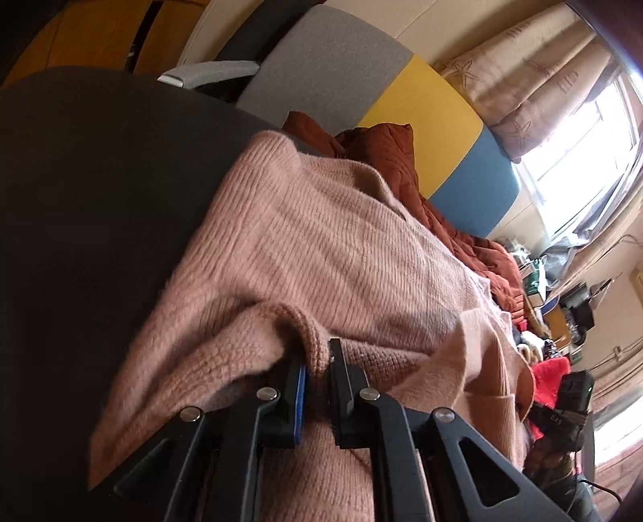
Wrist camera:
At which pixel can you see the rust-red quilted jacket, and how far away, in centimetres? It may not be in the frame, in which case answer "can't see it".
(386, 157), 50.9 cm

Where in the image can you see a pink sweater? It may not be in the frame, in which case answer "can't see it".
(321, 249)

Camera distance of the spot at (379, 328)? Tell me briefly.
Looks like 14.9 cm.

